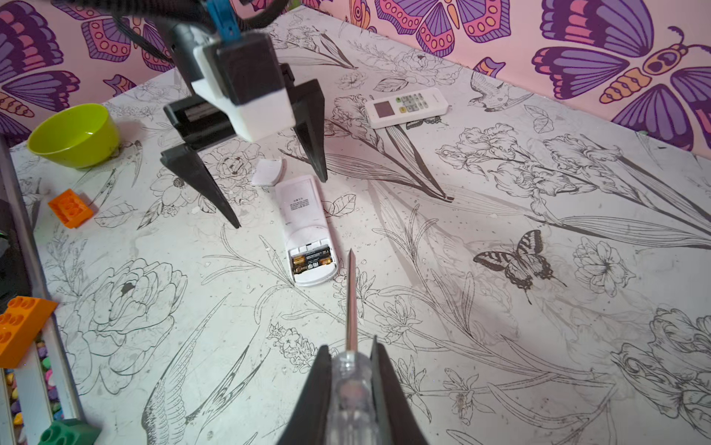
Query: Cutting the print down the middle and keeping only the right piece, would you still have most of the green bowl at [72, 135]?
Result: no
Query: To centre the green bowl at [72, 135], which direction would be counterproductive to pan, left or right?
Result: right
